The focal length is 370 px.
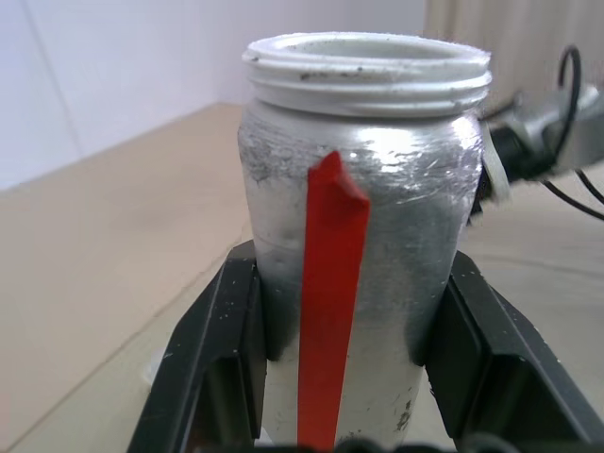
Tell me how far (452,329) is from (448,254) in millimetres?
15

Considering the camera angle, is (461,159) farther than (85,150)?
No

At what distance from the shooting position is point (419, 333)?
0.239ft

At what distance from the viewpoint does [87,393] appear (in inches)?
9.59

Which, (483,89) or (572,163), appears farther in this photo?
(572,163)

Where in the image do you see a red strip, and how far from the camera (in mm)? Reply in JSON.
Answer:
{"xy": [330, 293], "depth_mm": 62}

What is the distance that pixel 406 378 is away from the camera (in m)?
0.080

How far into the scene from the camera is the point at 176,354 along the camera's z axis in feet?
0.198

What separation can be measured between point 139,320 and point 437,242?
288mm

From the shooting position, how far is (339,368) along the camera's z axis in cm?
7.0

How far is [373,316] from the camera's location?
6.6cm

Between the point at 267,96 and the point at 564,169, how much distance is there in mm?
293

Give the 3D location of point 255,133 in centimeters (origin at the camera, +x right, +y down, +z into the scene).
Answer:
(-0.8, -1.6, 6.3)

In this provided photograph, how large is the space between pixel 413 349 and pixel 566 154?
0.266 meters

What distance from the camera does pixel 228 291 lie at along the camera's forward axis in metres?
0.070

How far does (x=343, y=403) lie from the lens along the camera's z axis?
7.9cm

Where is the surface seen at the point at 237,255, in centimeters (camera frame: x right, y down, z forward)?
(-1.4, 0.6, 8.0)

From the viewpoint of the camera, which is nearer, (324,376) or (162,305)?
(324,376)
